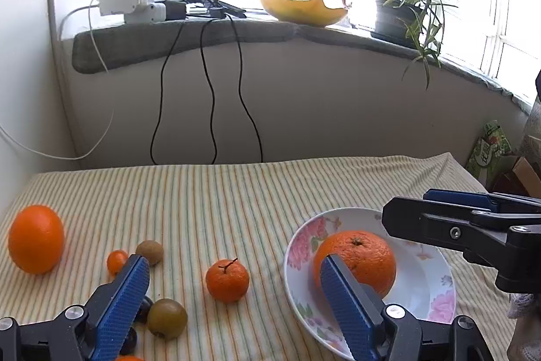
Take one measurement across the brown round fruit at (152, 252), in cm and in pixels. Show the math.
Real span: about 2.5 cm
Endpoints: (140, 242), (161, 259)
Apparent span = sqrt((161 - 140)^2 + (259 - 242)^2) = 27 px
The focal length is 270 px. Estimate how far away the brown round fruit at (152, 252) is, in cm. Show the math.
Depth = focal length * real span / apparent span = 270 * 2.5 / 27 = 25.0 cm
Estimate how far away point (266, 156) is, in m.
0.579
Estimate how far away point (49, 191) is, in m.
0.321
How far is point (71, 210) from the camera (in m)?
0.295
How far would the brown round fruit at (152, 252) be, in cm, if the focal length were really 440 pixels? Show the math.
Depth = focal length * real span / apparent span = 440 * 2.5 / 27 = 40.7 cm
